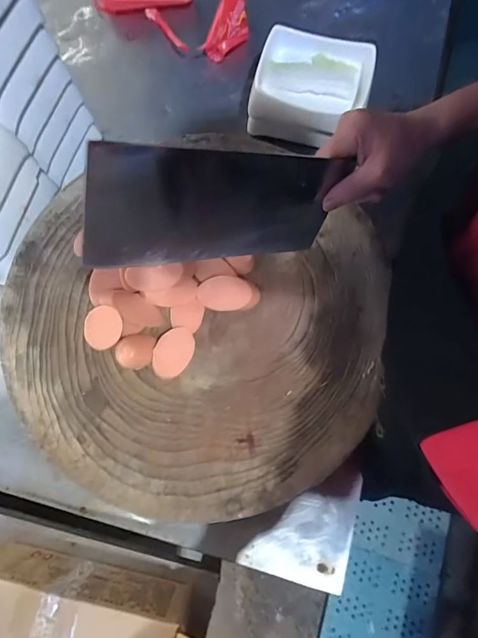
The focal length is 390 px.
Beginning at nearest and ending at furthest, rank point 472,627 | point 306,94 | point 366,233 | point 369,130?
point 369,130
point 366,233
point 306,94
point 472,627

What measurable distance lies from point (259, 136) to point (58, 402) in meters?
0.438

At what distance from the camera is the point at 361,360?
1.268ft

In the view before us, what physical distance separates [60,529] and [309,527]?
0.284m

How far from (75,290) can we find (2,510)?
0.273m

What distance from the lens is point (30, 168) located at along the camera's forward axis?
1.375 ft

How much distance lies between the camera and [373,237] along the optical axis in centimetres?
41.9

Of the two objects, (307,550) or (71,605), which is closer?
(71,605)

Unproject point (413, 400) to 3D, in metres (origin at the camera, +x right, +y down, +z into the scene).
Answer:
(0.164, 0.076, 0.365)

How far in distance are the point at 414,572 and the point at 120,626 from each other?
1047 mm

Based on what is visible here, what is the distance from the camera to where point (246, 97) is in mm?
574

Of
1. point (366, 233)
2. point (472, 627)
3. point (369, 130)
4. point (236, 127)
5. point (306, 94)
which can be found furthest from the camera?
point (472, 627)

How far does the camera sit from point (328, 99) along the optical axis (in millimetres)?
528

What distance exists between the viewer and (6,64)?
18.50 inches

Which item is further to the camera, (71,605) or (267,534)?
(267,534)

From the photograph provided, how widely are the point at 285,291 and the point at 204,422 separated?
156mm

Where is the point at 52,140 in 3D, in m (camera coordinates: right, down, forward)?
(-0.236, -0.227, 0.493)

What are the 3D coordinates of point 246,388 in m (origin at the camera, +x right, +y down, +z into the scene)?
(0.008, 0.068, 0.384)

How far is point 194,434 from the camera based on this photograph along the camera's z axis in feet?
1.219

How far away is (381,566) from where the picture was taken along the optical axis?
1.085m

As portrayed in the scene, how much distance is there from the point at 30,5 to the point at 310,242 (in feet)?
1.155

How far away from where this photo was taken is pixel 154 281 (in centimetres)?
37.2

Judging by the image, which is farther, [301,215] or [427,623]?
[427,623]
